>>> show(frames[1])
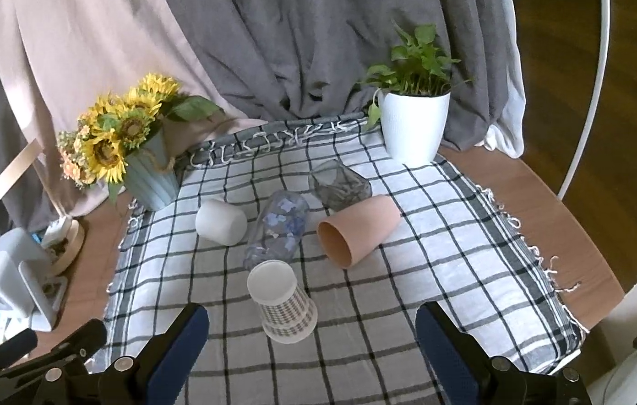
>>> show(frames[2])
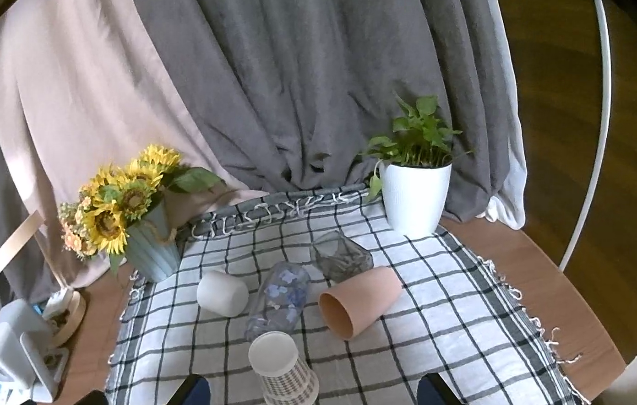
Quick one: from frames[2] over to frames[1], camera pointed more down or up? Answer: Down
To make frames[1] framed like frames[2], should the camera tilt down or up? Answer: Up
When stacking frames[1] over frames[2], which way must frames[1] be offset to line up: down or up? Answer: Down
